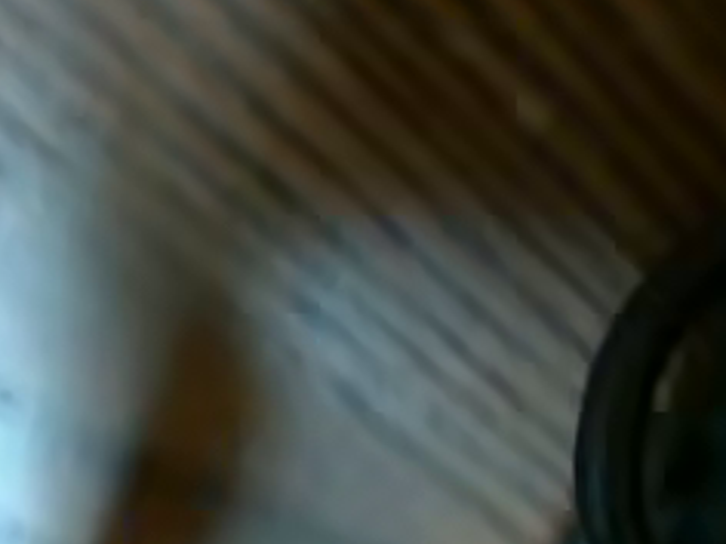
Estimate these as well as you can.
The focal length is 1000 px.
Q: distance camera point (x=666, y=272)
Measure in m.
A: ~0.068m.
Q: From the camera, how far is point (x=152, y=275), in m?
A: ~0.078m.
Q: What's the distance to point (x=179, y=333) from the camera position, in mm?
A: ~81mm.
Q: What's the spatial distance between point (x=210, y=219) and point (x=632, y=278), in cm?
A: ~3.1cm.
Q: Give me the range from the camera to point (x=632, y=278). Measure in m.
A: ~0.070m.
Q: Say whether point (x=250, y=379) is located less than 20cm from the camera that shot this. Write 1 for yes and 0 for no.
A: 1
